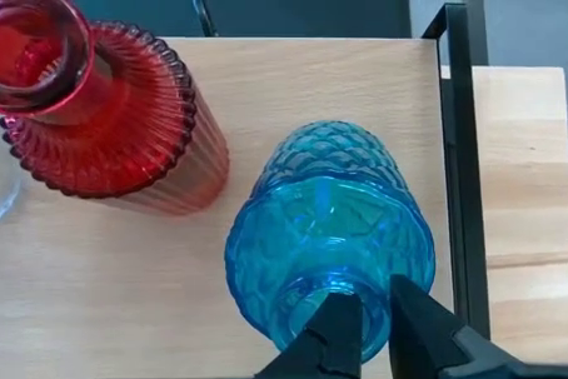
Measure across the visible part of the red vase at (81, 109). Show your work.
Real span ~ 5.4 cm
Opposite edges: (52, 188), (115, 23)
Span in pixels = sqrt((115 - 52)**2 + (188 - 23)**2) = 177 px
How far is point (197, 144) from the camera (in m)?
0.140
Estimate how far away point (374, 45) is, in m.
0.228
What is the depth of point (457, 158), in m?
0.198
